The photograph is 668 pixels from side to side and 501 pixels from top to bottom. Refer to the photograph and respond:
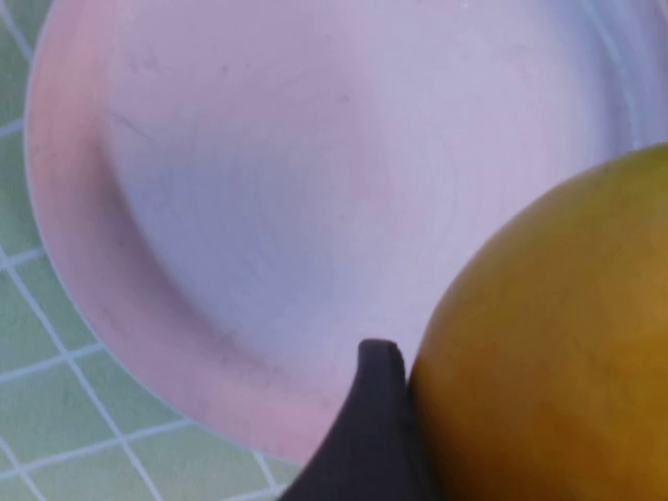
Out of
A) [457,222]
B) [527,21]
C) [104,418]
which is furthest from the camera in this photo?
[104,418]

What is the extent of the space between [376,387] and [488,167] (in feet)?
0.369

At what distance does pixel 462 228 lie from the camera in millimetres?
194

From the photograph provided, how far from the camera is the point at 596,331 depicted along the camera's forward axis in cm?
7.5

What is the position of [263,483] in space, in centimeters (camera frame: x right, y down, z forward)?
(-2.5, 8.6, 24.2)

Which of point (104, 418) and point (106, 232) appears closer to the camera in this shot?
point (106, 232)

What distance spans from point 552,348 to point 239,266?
14.3 cm

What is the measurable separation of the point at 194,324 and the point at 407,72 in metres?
0.109

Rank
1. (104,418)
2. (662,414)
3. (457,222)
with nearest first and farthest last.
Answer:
1. (662,414)
2. (457,222)
3. (104,418)

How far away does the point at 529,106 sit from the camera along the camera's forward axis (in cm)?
17.9

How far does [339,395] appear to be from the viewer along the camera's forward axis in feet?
0.725

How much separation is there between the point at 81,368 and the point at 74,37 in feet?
0.388

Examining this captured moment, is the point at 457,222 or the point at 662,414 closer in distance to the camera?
the point at 662,414

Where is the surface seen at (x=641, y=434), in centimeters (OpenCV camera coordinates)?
(3.4, 1.9, 6.9)

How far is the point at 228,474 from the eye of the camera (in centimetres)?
24.3

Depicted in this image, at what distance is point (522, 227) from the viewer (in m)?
0.092

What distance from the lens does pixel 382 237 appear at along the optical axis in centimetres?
19.9

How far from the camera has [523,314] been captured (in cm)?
8.2

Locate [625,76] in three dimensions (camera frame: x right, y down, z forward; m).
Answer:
(0.077, -0.048, 0.165)

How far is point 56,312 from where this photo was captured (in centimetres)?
22.5

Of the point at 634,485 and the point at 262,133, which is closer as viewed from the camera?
the point at 634,485
